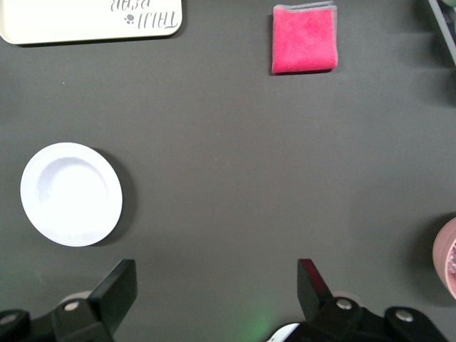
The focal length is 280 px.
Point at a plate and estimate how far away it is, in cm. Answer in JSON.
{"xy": [70, 185], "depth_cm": 59.4}
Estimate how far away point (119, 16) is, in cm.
54.1
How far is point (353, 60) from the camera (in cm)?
52.4
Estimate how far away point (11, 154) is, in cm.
60.6
